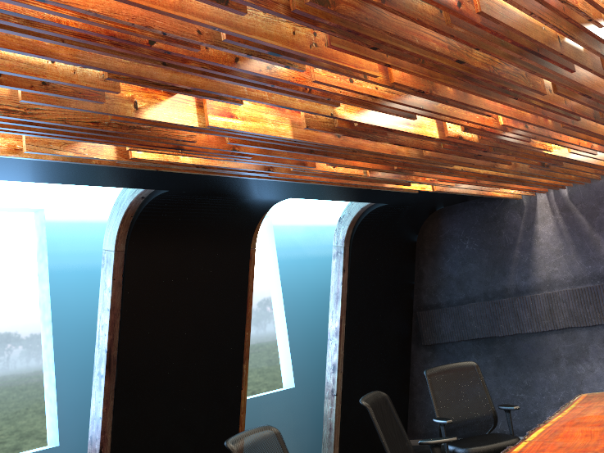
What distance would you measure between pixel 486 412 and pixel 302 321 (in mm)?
3463

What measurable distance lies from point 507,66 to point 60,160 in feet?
8.62

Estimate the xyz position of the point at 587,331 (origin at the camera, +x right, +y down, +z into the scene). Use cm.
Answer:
(336, 123, 857)

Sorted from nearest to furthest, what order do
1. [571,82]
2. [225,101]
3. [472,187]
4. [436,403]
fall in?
[225,101] → [571,82] → [436,403] → [472,187]

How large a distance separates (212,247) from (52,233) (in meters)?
1.61

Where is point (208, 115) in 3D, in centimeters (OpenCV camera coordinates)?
(-52, -61, 393)

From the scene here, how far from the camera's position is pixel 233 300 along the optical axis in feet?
24.3

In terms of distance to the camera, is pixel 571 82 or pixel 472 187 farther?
pixel 472 187

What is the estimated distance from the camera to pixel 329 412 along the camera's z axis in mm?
8962

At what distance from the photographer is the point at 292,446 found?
9192 millimetres

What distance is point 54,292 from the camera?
7.14m

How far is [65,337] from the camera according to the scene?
7144 mm

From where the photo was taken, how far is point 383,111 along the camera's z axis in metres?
4.15

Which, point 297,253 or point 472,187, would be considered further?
point 297,253

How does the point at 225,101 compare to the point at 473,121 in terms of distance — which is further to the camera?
the point at 473,121

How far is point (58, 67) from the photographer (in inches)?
119

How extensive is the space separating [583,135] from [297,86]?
10.5 feet

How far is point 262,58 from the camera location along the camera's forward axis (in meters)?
3.06

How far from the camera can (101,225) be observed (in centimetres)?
767

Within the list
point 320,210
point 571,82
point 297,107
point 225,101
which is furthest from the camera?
point 320,210

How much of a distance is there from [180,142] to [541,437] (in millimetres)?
3103

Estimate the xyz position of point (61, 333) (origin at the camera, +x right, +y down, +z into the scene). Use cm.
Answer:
(-231, 102, 712)

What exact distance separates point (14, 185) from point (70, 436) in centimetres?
243
